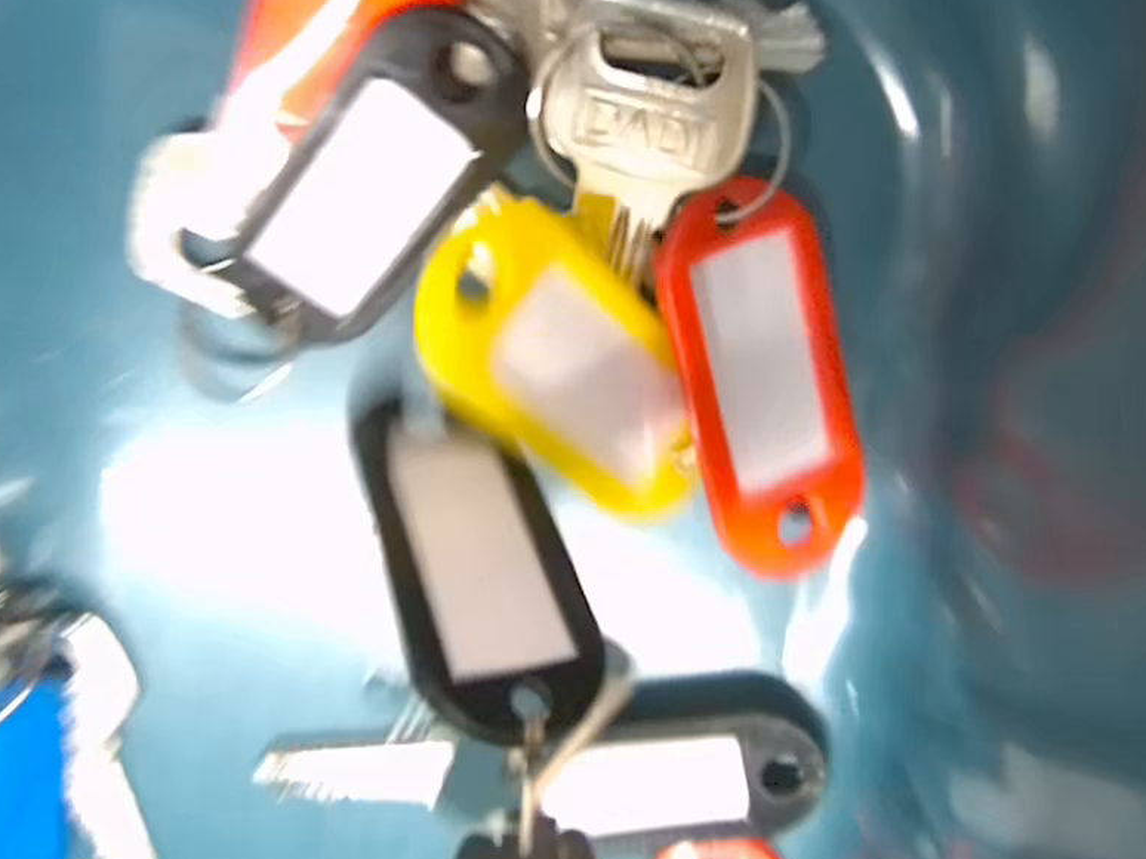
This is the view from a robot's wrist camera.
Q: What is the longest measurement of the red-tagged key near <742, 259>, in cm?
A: 4.8
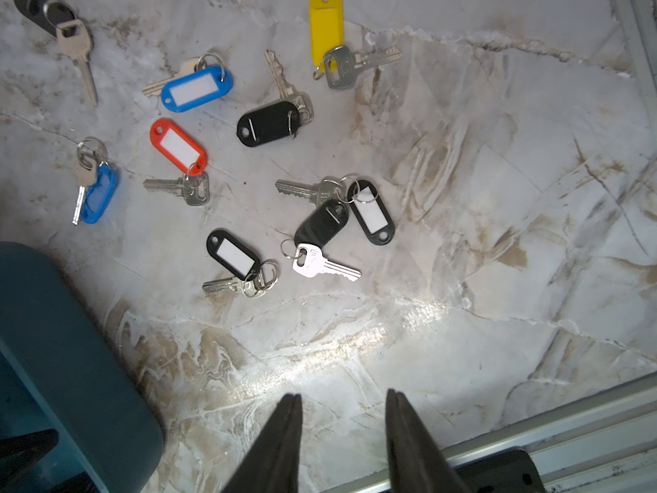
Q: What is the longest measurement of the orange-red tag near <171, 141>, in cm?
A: 4.9
